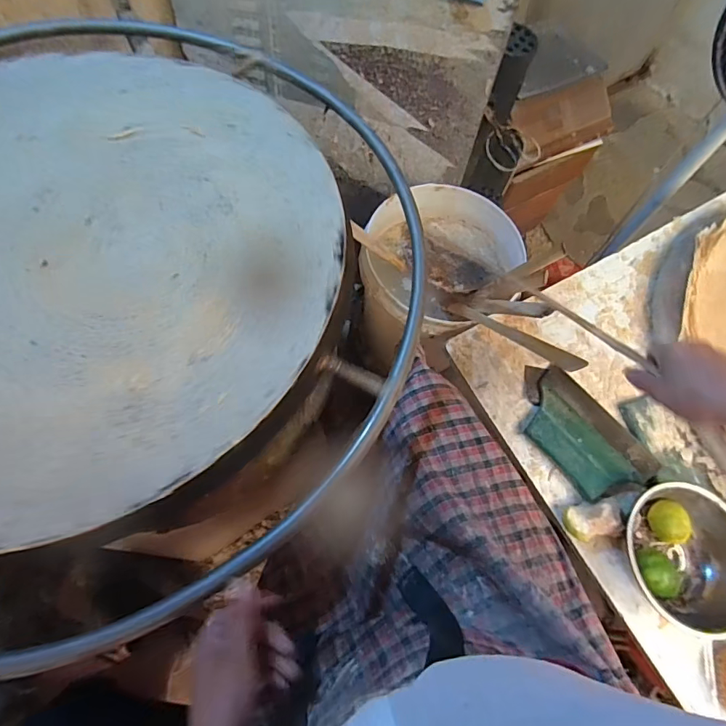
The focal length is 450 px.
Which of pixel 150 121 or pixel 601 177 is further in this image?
pixel 601 177

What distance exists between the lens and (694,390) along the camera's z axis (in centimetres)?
35.9

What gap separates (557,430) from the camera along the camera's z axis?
63.3cm

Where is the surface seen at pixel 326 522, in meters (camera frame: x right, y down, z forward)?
(-0.052, 0.236, 0.701)

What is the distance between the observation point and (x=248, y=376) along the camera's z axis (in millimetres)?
464

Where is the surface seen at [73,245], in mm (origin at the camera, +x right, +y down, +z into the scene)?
(-324, -136, 511)

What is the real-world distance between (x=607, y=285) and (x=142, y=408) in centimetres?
73.1

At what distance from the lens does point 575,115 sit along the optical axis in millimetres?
1129

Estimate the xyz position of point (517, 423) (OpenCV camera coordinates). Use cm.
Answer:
(22.9, 8.5, 65.0)

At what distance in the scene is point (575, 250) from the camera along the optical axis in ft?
4.989

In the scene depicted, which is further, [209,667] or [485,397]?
[485,397]

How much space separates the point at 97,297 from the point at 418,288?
35.5 centimetres

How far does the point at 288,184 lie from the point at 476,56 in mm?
430

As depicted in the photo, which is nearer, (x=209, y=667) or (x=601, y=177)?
(x=209, y=667)

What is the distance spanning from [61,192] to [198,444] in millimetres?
360

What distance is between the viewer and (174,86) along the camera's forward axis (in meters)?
0.605

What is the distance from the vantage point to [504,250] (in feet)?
2.629

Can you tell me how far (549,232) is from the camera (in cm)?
156.0

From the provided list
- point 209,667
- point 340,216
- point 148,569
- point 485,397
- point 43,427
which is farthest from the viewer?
point 148,569

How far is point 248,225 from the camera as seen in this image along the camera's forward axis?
20.76 inches

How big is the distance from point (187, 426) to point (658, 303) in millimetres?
741

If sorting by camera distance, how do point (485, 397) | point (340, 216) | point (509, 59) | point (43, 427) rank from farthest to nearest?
1. point (509, 59)
2. point (485, 397)
3. point (340, 216)
4. point (43, 427)
